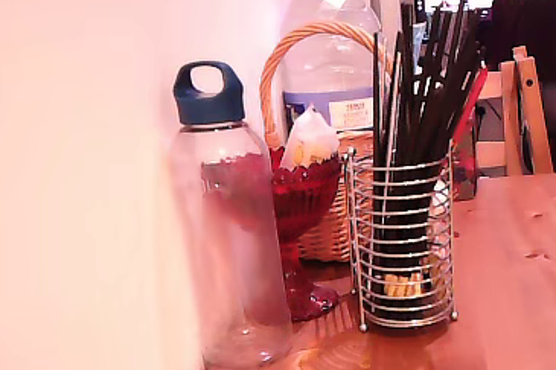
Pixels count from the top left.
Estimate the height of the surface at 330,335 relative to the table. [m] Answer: Its height is 0.000 m.
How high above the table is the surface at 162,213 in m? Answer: It's 0.145 m up.
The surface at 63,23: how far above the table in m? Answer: Its height is 0.283 m.
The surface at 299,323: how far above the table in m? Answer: Its height is 0.000 m.
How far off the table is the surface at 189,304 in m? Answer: Its height is 0.061 m.
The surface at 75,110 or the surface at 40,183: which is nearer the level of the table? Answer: It's the surface at 40,183.
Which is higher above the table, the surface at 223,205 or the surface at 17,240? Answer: The surface at 17,240 is higher.
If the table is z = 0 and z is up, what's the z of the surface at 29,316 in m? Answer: Its height is 0.139 m.
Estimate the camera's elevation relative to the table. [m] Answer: The camera is at 0.266 m.
